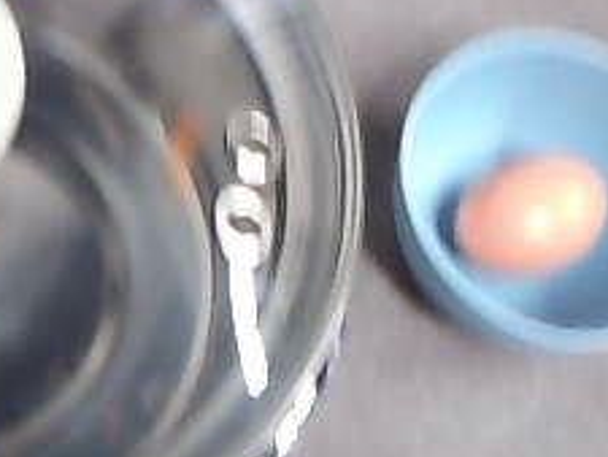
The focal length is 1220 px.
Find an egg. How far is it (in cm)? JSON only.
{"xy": [530, 217], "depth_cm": 43.1}
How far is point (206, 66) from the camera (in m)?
0.354
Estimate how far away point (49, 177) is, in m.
0.399
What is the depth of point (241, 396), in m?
0.297
